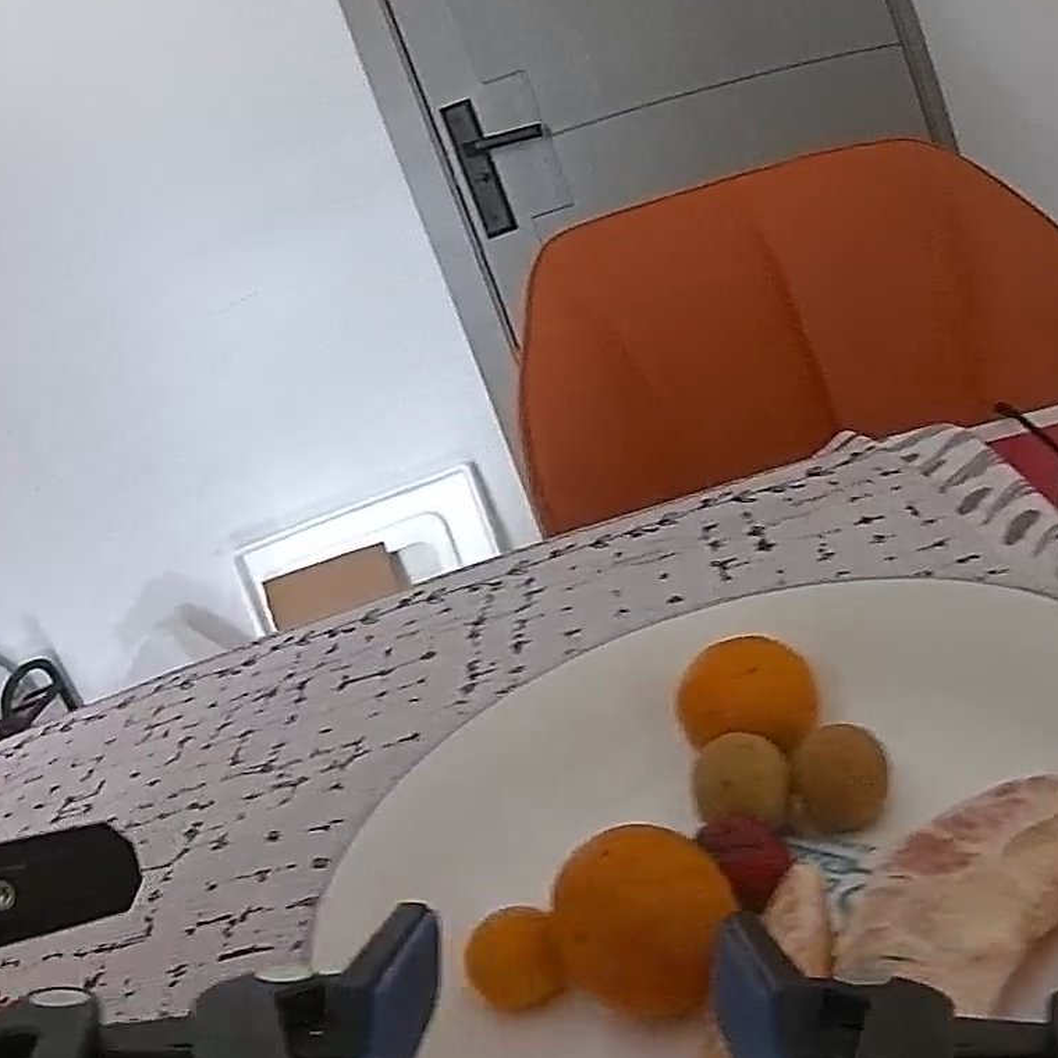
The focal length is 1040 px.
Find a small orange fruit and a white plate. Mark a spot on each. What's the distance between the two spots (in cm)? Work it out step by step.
Small orange fruit: pixel (746, 682), depth ~ 27.6 cm
White plate: pixel (977, 688), depth ~ 25.9 cm
Gap in the image plane ~ 6.0 cm
Depth gap = 27.6 - 25.9 = 1.7 cm
Straight-line distance = sqrt(gap in the image plane**2 + depth gap**2) = sqrt(6.0**2 + 1.7**2) = 6.2 cm
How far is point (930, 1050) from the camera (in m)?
0.080
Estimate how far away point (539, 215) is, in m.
1.571
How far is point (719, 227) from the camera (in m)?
0.766
